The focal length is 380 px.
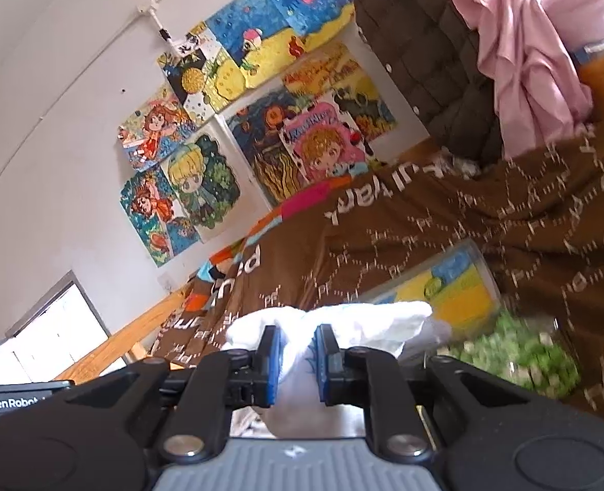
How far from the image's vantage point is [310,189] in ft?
3.317

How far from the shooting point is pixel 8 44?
141.4 cm

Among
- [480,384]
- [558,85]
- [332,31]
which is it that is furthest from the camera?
[332,31]

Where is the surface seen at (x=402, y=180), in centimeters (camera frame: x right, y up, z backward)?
(21.8, 14.2, -79.9)

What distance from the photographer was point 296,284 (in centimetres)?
80.4

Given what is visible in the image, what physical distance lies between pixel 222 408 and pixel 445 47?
0.912m

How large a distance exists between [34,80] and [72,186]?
65.2 cm

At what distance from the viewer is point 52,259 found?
1661 mm

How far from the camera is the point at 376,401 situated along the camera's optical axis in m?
0.071

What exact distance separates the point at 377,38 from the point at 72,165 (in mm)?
1423

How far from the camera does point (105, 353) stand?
82.9cm

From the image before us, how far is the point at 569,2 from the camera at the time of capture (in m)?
0.371

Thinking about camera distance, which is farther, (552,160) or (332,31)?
(332,31)

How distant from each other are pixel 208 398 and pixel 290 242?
0.836 meters

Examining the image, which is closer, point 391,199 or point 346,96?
point 391,199

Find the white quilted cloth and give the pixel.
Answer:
(343, 322)

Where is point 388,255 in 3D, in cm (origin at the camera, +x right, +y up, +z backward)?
(16.2, -1.8, -70.1)

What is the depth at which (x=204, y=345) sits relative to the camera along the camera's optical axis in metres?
0.795
